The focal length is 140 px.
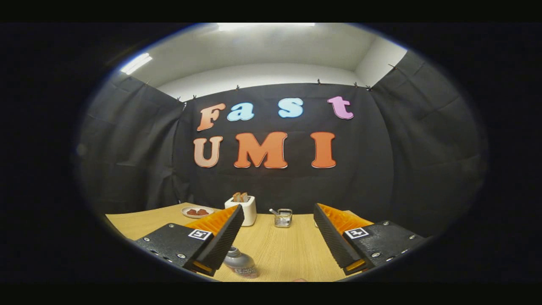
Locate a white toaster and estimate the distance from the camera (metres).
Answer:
(250, 212), 0.637 metres

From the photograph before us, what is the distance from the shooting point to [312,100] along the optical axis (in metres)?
0.953

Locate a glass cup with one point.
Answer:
(283, 217)

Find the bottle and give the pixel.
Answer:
(241, 263)

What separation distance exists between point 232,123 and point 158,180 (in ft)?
2.735

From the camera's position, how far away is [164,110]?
2.959 feet

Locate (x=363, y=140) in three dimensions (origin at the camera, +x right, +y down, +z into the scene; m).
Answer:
(0.654, -0.154, 0.869)

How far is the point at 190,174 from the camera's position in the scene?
1033mm

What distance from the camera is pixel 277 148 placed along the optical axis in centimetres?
94.0

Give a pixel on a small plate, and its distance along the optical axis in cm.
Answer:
[197, 212], 73.4 cm

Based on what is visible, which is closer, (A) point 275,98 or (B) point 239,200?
(B) point 239,200

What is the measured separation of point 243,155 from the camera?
968mm

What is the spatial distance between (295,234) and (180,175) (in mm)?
1065

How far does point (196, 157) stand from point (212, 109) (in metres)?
0.490

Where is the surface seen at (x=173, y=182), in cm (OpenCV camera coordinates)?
(-89.6, 24.5, 96.8)

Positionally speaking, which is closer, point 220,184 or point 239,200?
point 239,200

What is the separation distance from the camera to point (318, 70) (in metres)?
1.504

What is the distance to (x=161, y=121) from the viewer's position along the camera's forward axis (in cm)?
88.0

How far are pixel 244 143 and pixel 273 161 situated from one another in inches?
10.12

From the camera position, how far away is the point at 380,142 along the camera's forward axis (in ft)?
2.750

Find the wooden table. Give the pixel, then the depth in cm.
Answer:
[287, 250], 40.2 cm
